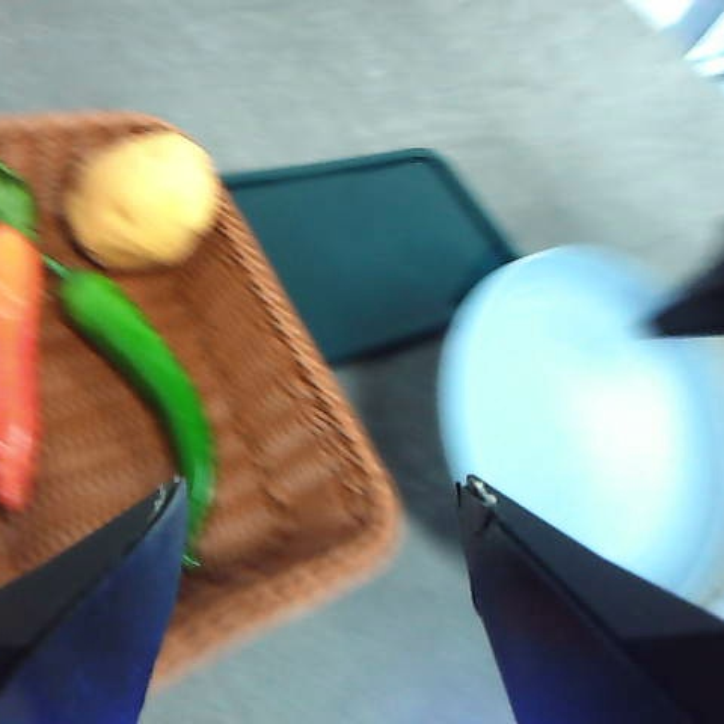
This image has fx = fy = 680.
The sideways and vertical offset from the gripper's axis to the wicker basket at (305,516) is 1.1 centimeters to the left and 13.0 centimeters down.
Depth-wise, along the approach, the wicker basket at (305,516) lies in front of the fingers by 20.2 centimeters.
